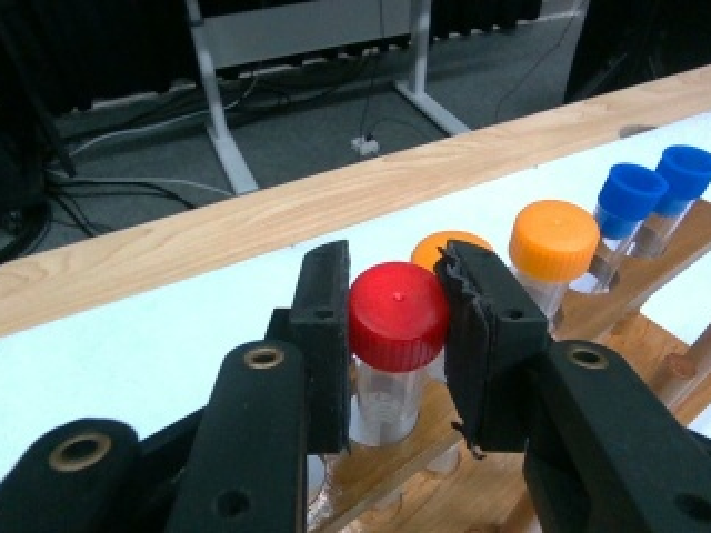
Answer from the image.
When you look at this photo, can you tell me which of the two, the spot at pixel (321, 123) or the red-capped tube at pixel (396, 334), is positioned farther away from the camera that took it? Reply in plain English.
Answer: Of the spot at pixel (321, 123) and the red-capped tube at pixel (396, 334), the one farther from the camera is the spot at pixel (321, 123).
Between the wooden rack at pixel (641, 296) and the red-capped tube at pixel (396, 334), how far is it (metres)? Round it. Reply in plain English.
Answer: The straight-line distance between the red-capped tube at pixel (396, 334) and the wooden rack at pixel (641, 296) is 0.1 m.
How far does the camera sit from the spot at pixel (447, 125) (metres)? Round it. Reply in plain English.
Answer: The estimated depth of the spot at pixel (447, 125) from the camera is 1.6 m.
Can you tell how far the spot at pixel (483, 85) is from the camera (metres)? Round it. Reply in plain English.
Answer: The spot at pixel (483, 85) is at a depth of 1.9 m.
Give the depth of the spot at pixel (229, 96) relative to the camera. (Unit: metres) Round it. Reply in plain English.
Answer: In camera coordinates, the spot at pixel (229, 96) has a depth of 1.8 m.
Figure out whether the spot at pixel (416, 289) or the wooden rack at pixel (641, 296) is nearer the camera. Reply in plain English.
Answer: The nearer to the camera, of the wooden rack at pixel (641, 296) and the spot at pixel (416, 289), is the spot at pixel (416, 289).
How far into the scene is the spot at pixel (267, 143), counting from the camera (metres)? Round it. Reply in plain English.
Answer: Relative to the camera, the spot at pixel (267, 143) sits at a depth of 1.6 m.
